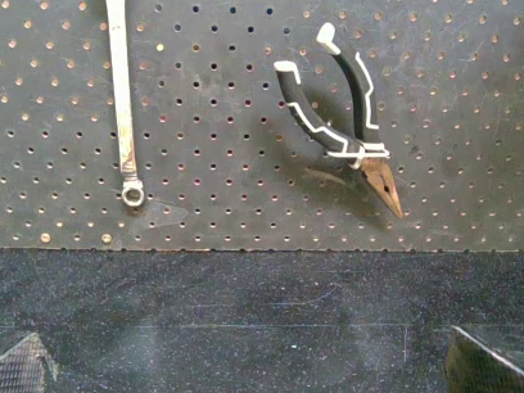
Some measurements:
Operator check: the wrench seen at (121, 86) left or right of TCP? left
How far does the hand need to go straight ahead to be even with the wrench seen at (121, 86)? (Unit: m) 0.234
